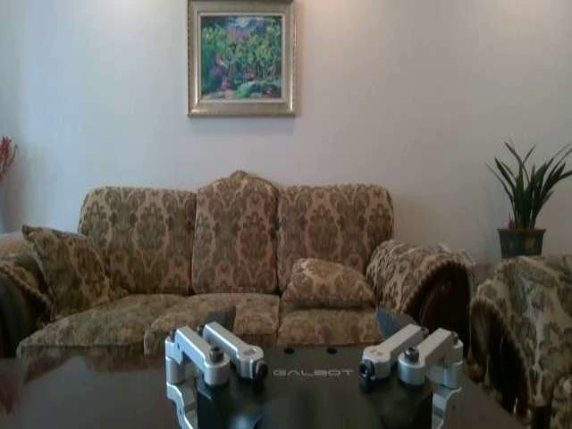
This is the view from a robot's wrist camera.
**If I'm looking through this camera, how far away is the spot at (550, 399)?
[A] 2.8 feet [B] 1.4 feet**
[A] 2.8 feet

**If I'm looking through this camera, how far away is the spot at (141, 249)?
[A] 1.4 feet [B] 5.9 feet [C] 2.9 feet**
[B] 5.9 feet

**If I'm looking through this camera, how far away is the spot at (25, 381)?
[A] 1.2 feet [B] 2.4 feet**
[B] 2.4 feet

**If I'm looking through this camera, how far away is the spot at (44, 147)?
[A] 1.5 feet [B] 7.0 feet [C] 3.3 feet**
[B] 7.0 feet

**If I'm looking through this camera, how far away is the spot at (116, 80)?
[A] 7.0 feet [B] 3.7 feet [C] 2.0 feet**
[A] 7.0 feet

**If I'm looking through this camera, how far away is the spot at (32, 44)?
[A] 7.0 feet [B] 1.7 feet [C] 3.5 feet [D] 14.1 feet**
[A] 7.0 feet

**Guess how far the spot at (193, 83) is from the lens.
[A] 11.6 feet [B] 7.0 feet [C] 2.5 feet [D] 4.2 feet**
[B] 7.0 feet

**distance from the spot at (25, 381) to the spot at (116, 80)?
[A] 4.1 feet [B] 1.8 feet [C] 2.7 feet [D] 6.2 feet**
[D] 6.2 feet

